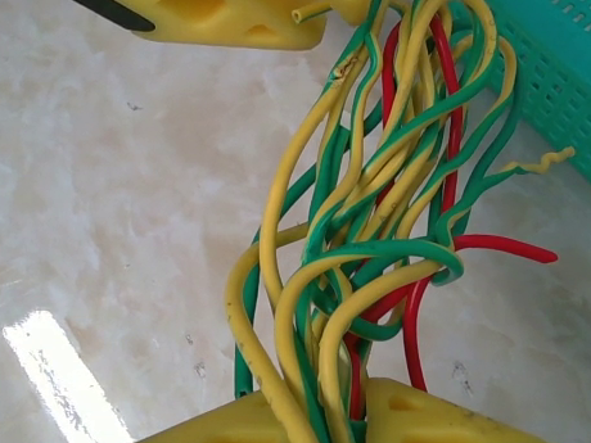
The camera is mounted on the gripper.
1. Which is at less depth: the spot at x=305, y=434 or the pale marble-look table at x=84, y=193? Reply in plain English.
The spot at x=305, y=434 is closest.
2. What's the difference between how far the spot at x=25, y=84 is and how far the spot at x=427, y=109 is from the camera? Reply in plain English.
0.207 m behind.
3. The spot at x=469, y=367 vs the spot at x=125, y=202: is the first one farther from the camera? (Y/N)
N
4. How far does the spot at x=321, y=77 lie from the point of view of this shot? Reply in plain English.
That's 0.294 m.
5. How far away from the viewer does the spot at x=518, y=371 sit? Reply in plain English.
The depth is 0.234 m.
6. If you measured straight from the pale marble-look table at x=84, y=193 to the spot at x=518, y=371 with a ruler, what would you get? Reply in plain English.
0.242 m
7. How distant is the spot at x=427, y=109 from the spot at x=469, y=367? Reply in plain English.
approx 0.173 m
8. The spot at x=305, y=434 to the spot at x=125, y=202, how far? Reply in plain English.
Around 0.236 m, point to point.
